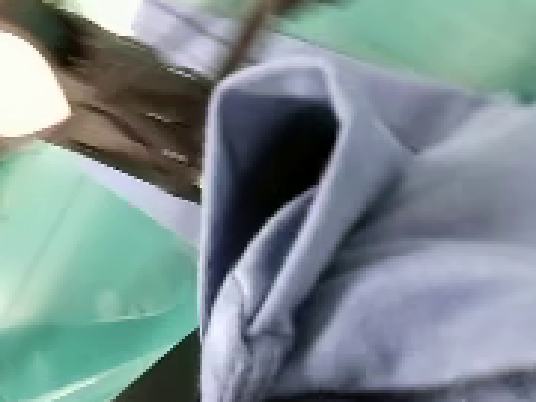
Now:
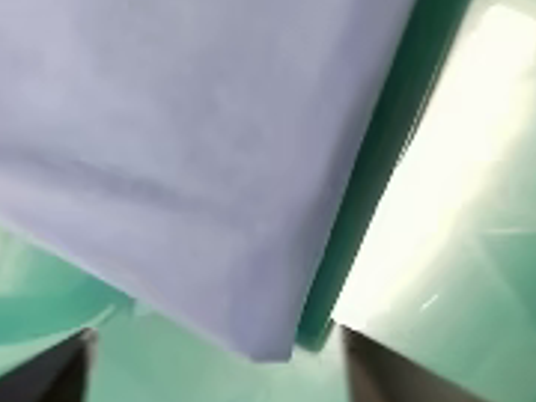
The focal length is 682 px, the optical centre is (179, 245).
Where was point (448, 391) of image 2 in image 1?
on the gripper
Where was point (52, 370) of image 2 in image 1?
on the gripper
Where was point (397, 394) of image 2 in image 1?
on the gripper
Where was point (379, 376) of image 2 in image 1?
on the gripper
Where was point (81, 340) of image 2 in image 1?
on the gripper
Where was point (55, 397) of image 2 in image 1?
on the gripper
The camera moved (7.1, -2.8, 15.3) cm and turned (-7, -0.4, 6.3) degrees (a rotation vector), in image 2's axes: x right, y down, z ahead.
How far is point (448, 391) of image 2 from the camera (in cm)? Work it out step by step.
Same point in image 1: it moves with the camera, so can't triangulate
Depth by eye ≈ 13.1 cm
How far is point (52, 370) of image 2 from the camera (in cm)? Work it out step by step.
Same point in image 1: it moves with the camera, so can't triangulate
Depth by eye ≈ 13.9 cm
